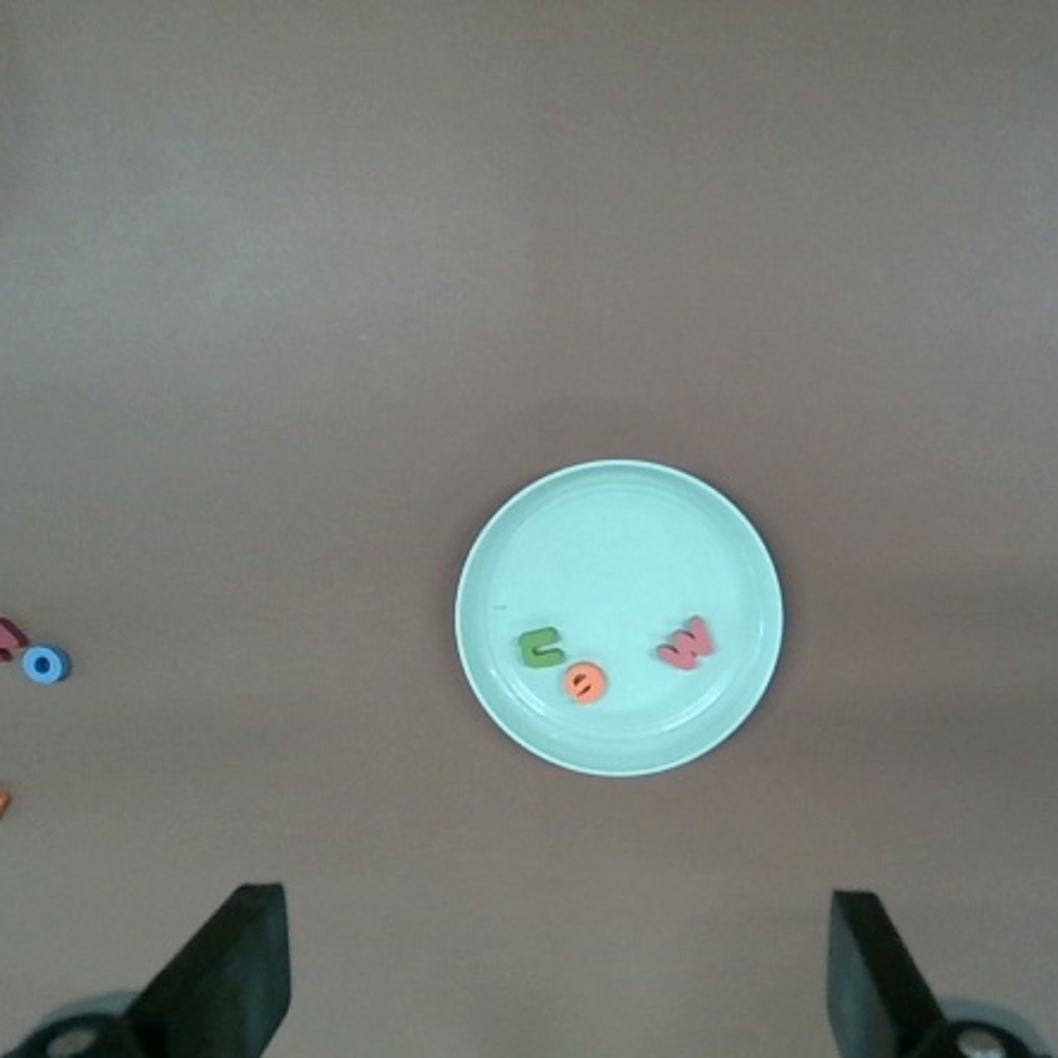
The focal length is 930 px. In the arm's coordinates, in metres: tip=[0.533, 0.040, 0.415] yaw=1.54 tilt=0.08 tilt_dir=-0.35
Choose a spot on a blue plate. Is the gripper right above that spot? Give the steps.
Blue plate: pixel (608, 554)
Spot straight below the gripper: (619, 546)
Gap right in the image: about -0.007 m
Gap up in the image: about -0.005 m
Image right, in the arm's axes = (cos(yaw), sin(yaw)) = (cos(1.54), sin(1.54)) = (0.031, 1.000)
Image up, in the arm's axes = (-sin(yaw), cos(yaw)) = (-1.000, 0.031)
Move = gap right * image right + gap up * image up = -0.007 * (0.031, 1.000) + (-0.005) * (-1.000, 0.031) = (0.005, -0.007) m
New position = tip + move = (0.533, 0.040) + (0.005, -0.007) = (0.538, 0.033) m
Distance to move = sqrt(0.005^2 + (-0.007)^2) = 0.009 m
Lined up (within 0.02 m)? 0.009 < 0.02, so yes
